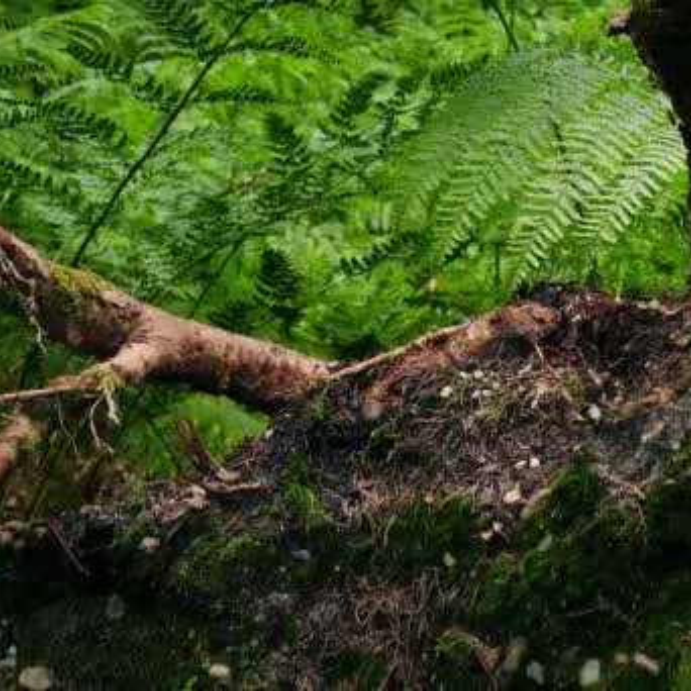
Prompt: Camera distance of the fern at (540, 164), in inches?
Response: That's 114.6 inches.

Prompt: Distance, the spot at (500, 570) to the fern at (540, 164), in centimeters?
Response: Estimated: 74.3 centimeters.

